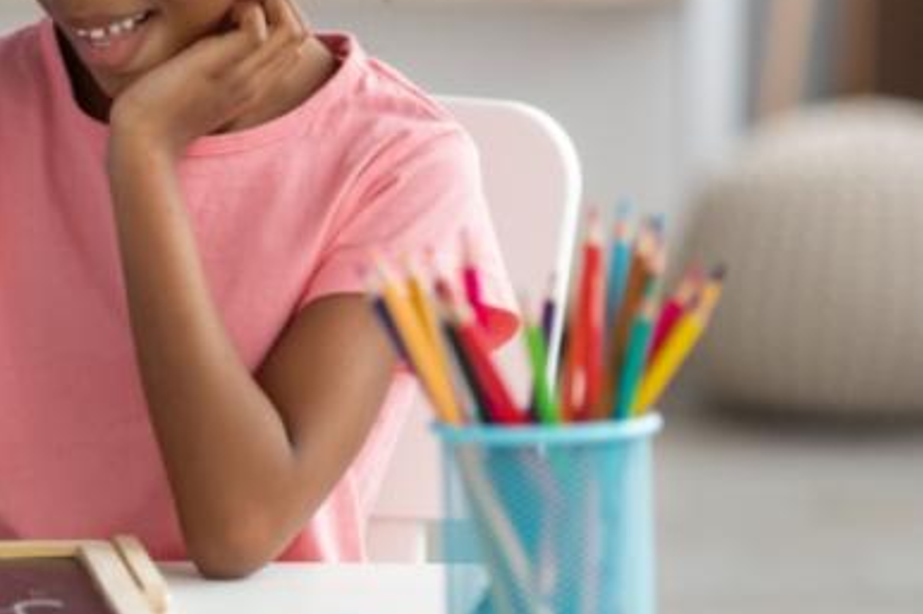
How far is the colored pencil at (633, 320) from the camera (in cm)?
316.2
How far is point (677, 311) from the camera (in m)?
3.175
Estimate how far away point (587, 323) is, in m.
3.165
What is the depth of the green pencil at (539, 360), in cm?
316.2
